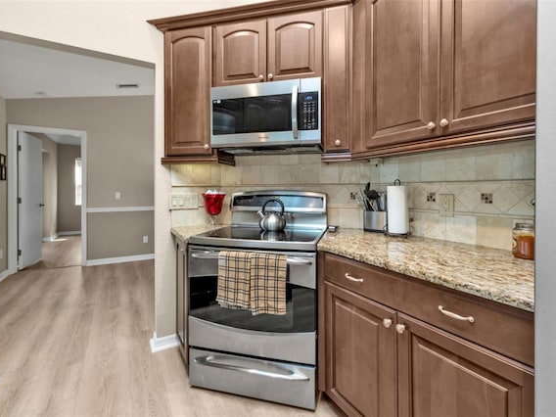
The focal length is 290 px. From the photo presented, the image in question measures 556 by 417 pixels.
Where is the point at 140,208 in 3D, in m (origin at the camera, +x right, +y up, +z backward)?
(-2.42, 0.01, -5.26)

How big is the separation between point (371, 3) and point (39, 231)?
5.96 m

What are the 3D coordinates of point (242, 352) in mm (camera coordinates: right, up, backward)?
(-201, -823, -1677)

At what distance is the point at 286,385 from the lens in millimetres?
1587

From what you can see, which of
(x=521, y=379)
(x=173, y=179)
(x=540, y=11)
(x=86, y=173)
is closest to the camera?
(x=540, y=11)

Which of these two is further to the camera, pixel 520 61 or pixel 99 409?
pixel 99 409

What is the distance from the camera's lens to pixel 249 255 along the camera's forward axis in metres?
1.58

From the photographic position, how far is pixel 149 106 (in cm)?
517

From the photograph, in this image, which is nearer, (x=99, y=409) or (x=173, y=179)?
(x=99, y=409)

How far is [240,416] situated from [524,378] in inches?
52.9

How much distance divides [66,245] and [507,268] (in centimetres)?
794

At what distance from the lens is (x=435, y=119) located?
1267mm

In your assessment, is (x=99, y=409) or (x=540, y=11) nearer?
(x=540, y=11)

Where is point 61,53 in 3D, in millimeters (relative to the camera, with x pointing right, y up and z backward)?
(-2327, 1670, -3244)

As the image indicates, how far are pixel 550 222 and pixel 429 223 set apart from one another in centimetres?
116

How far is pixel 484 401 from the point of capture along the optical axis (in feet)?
2.74

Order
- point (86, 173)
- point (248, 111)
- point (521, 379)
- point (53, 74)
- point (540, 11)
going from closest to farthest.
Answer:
point (540, 11), point (521, 379), point (248, 111), point (53, 74), point (86, 173)

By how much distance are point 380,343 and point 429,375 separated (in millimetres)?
222

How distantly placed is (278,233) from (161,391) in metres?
1.17

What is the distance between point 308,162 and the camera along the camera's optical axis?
7.32 ft

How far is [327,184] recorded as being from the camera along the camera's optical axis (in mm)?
2180

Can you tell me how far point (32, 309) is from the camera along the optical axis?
3006mm

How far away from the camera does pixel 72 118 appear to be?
476 centimetres
